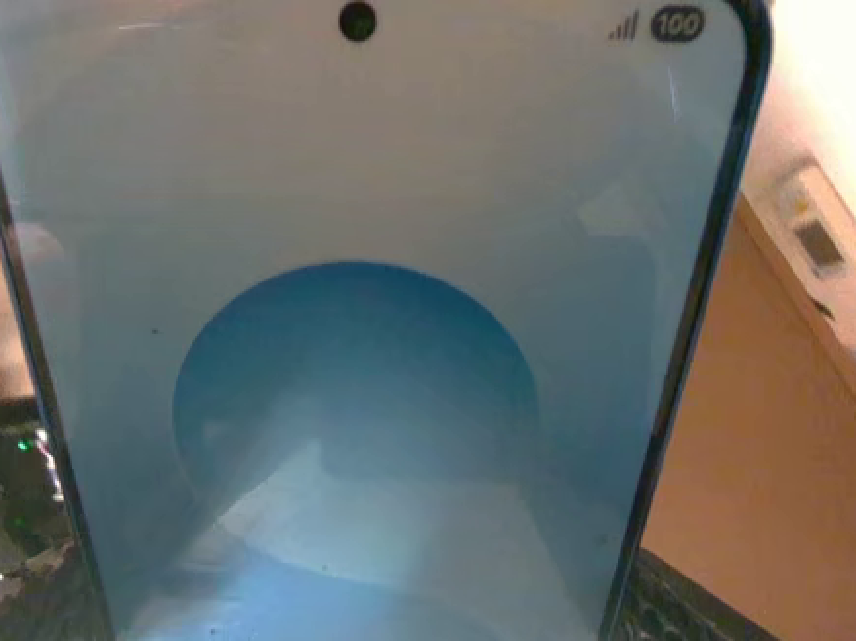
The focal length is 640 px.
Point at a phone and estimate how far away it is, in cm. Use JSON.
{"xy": [362, 206], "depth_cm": 6.7}
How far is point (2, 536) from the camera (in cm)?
50.4
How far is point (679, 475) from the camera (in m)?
0.891
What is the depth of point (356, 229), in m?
0.069
